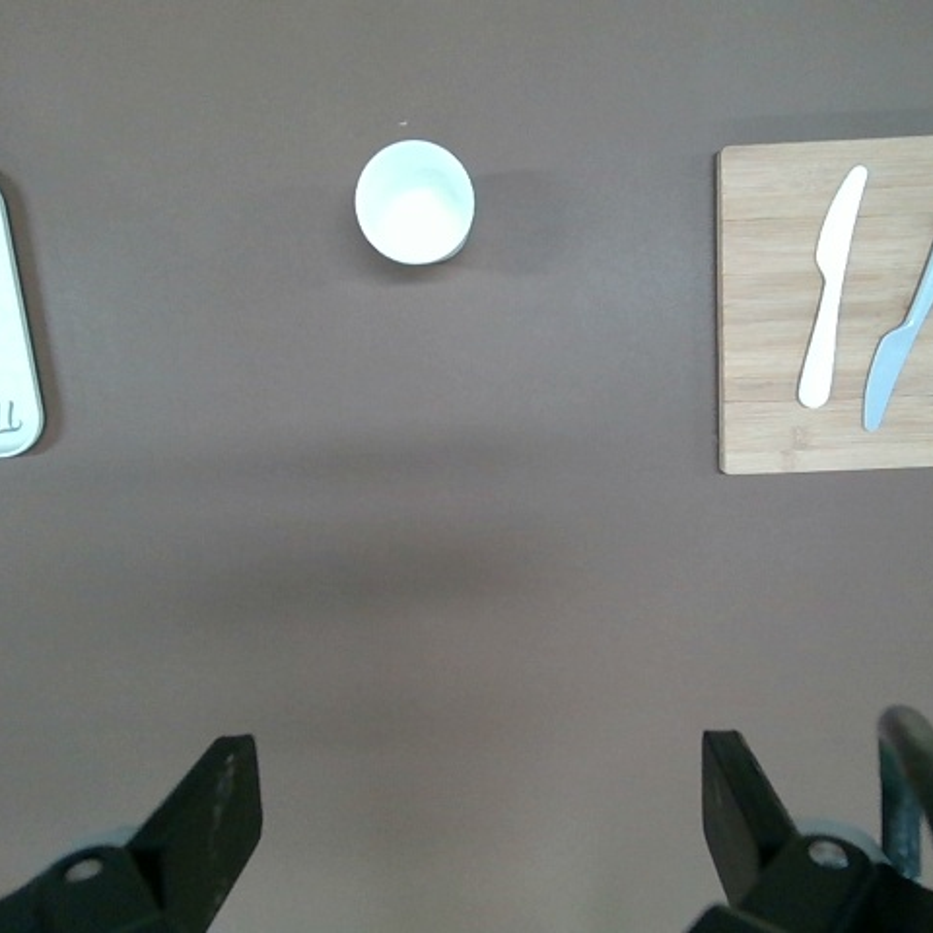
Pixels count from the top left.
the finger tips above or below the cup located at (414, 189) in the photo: Below.
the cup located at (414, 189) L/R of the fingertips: Left.
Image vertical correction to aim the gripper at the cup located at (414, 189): Up.
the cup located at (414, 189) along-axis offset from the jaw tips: 39.0 centimetres.
